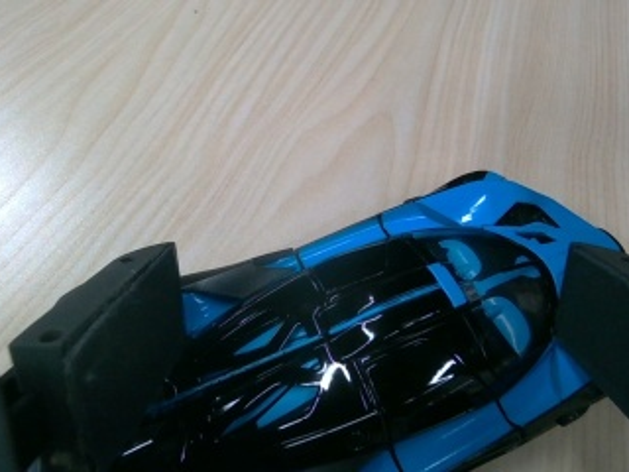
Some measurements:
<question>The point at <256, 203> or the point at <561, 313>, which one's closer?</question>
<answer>The point at <561, 313></answer>
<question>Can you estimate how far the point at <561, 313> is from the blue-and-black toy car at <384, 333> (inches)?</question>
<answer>Approx. 1.6 in</answer>
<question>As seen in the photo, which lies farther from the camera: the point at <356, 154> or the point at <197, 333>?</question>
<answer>The point at <356, 154></answer>
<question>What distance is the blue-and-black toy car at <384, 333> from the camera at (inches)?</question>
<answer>Approx. 3.4 in</answer>
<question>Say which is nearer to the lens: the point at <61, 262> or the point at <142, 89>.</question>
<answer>The point at <61, 262></answer>
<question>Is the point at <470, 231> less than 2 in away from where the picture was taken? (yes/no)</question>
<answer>No</answer>
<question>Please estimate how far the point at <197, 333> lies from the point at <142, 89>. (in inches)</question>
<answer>Approx. 5.5 in</answer>
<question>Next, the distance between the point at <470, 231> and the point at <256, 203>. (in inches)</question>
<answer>Approx. 2.9 in</answer>
